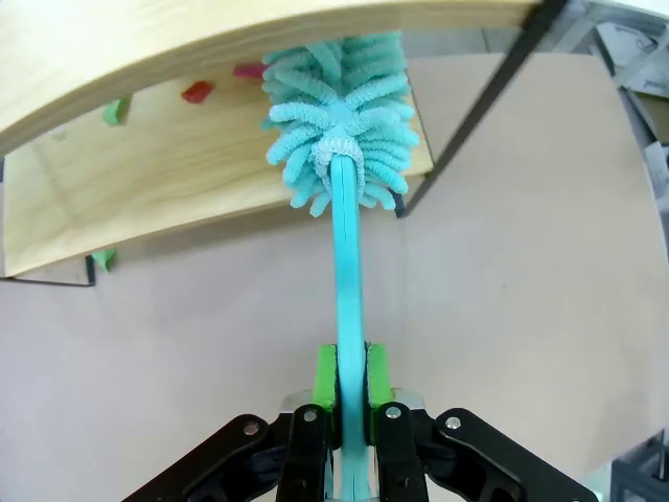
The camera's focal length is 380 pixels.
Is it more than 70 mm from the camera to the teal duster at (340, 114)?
Yes.

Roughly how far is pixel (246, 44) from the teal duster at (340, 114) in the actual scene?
Roughly 50 mm.

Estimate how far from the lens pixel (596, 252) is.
Roughly 422 mm.

